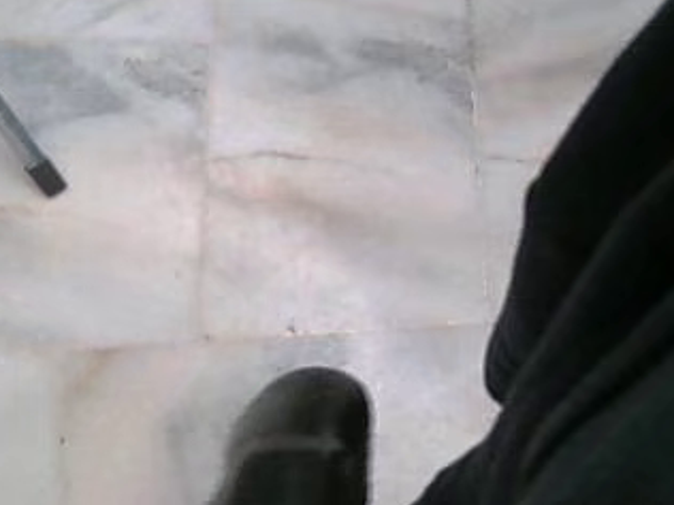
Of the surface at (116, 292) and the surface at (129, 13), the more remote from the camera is the surface at (129, 13).
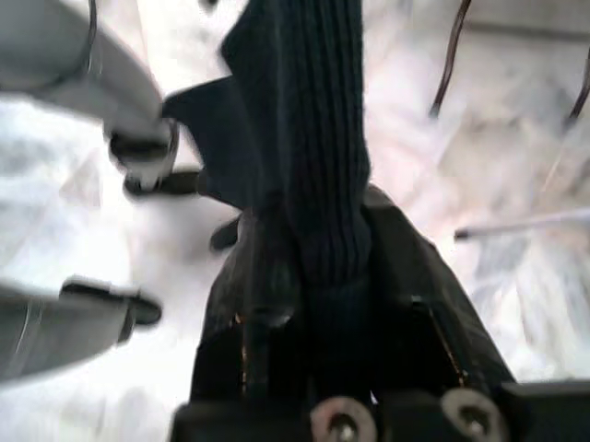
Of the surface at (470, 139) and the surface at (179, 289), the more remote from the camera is the surface at (470, 139).
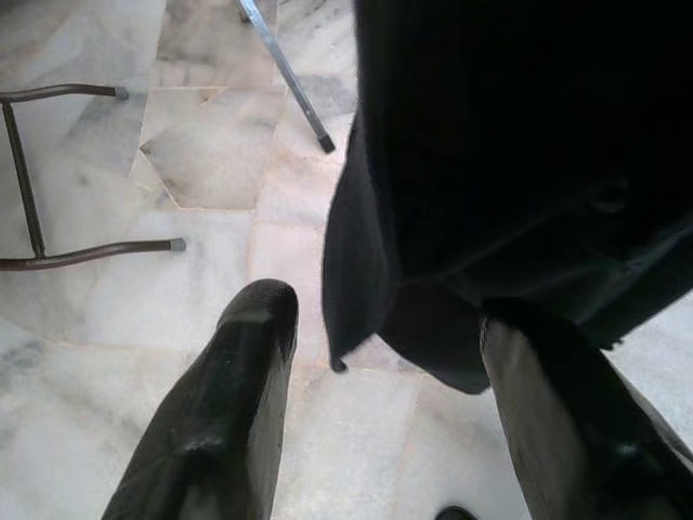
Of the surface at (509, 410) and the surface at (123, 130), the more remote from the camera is the surface at (123, 130).
